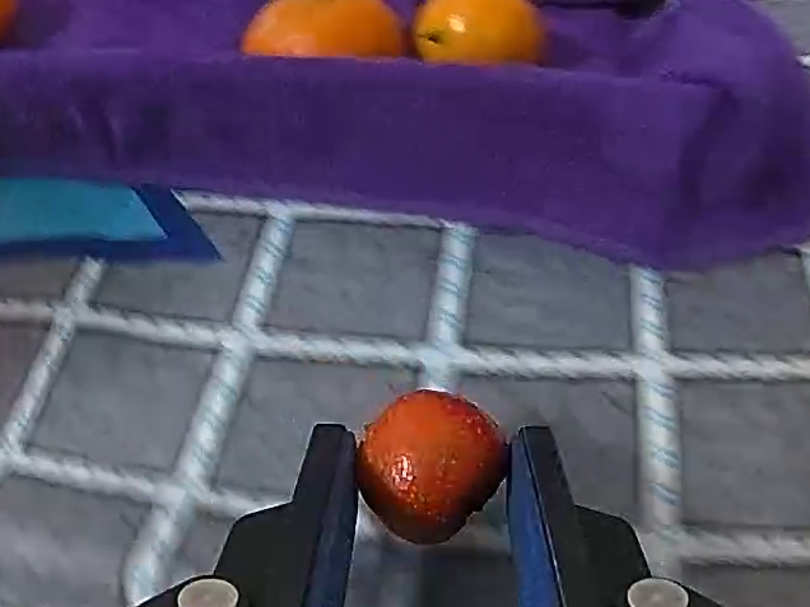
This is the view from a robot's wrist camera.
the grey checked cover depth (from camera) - 6.4 in
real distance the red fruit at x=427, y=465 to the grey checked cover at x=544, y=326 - 2.4 in
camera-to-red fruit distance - 4.2 in
